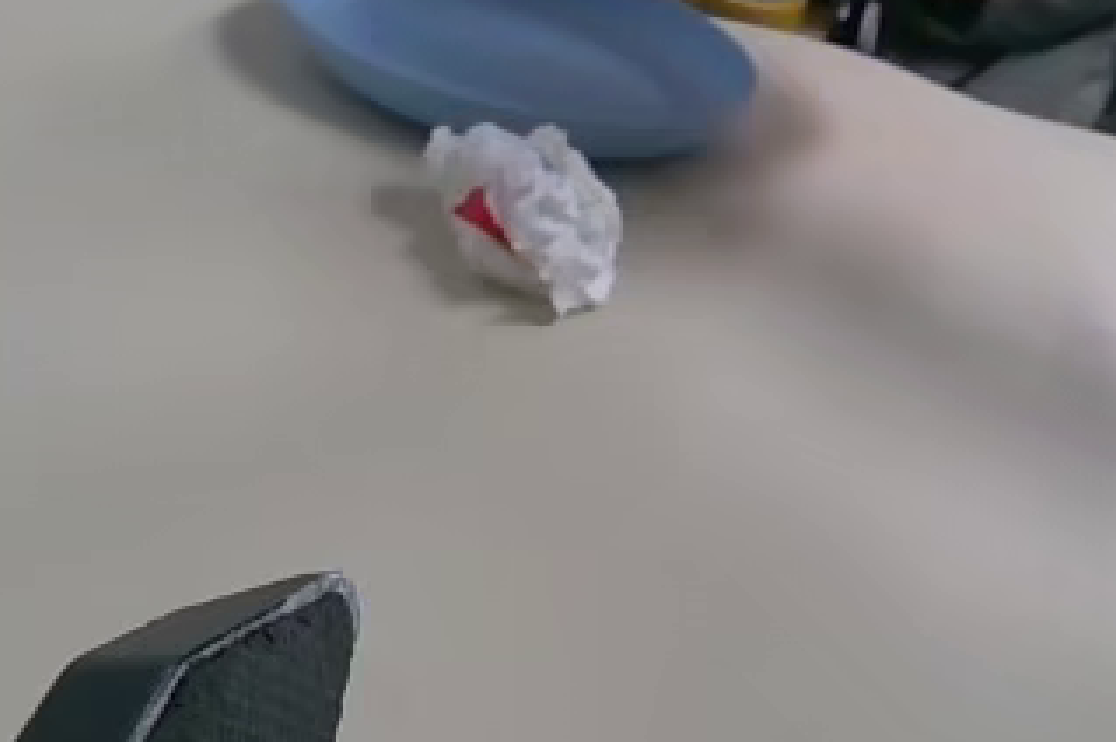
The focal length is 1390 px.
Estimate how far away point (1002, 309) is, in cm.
48.2
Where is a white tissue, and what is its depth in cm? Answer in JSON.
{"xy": [554, 215], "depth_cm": 39.9}
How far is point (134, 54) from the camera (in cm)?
48.4
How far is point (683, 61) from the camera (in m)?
0.579
